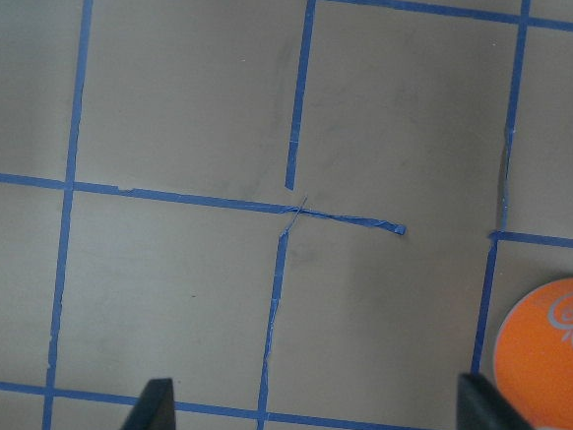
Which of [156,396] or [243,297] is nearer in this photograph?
[156,396]

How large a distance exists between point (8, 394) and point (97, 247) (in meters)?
0.202

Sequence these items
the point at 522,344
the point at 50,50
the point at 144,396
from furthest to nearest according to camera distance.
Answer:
1. the point at 50,50
2. the point at 522,344
3. the point at 144,396

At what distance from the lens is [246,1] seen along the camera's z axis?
50.3 cm

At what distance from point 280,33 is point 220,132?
4.98 inches

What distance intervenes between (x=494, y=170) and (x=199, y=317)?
0.372 metres

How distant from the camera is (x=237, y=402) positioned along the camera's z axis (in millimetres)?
523

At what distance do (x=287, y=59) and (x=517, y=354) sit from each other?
39.5 cm

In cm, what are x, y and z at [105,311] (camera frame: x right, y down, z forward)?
(-20.5, 11.0, 51.4)

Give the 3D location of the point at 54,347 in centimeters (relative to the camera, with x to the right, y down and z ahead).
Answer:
(-26.5, 15.2, 51.5)

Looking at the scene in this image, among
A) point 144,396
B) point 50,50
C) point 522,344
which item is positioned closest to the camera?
point 144,396

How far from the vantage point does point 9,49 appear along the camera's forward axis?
49.9 centimetres

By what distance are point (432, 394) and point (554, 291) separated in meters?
0.175

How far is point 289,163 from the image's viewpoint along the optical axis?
0.512 m

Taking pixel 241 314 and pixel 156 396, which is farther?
pixel 241 314

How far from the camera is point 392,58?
0.510 metres

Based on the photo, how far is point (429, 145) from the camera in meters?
0.515

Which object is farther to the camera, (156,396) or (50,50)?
(50,50)

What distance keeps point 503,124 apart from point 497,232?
0.122m

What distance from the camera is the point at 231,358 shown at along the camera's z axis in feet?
1.707

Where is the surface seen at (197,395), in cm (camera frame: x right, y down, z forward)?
(-10.3, 20.7, 52.1)

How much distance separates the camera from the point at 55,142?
19.86 inches

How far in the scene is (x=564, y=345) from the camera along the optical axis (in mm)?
421
